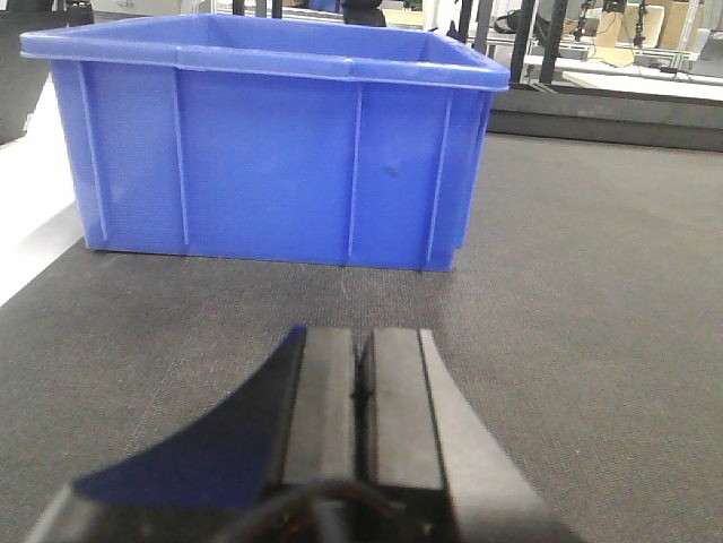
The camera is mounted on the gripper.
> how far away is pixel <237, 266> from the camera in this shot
From the lens, pixel <237, 266> is about 0.465m away.
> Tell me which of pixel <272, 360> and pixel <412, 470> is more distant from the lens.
Comparing how far pixel <272, 360> and pixel <412, 470> are from the camera, the farther is pixel <272, 360>.
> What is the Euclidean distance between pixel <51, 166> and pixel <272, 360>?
The estimated distance from pixel <272, 360> to pixel <51, 166> is 0.734m.
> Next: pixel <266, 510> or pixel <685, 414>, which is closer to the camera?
Of the two, pixel <266, 510> and pixel <685, 414>, the one nearest the camera is pixel <266, 510>.
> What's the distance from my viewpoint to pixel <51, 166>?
Seen from the camera, pixel <51, 166> lies at a depth of 0.727m.
